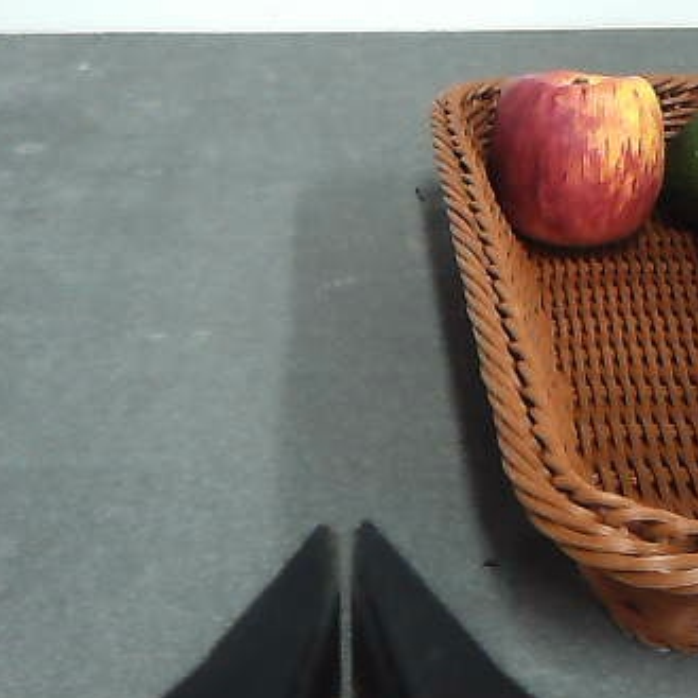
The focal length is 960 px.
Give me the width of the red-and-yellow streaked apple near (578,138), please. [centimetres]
The red-and-yellow streaked apple near (578,138): about 6.7 cm.
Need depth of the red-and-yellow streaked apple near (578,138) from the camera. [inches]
14.4 in.
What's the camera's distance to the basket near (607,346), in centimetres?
I'd estimate 34.7 cm.
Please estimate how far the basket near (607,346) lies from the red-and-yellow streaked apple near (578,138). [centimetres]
Estimated: 8.1 cm.
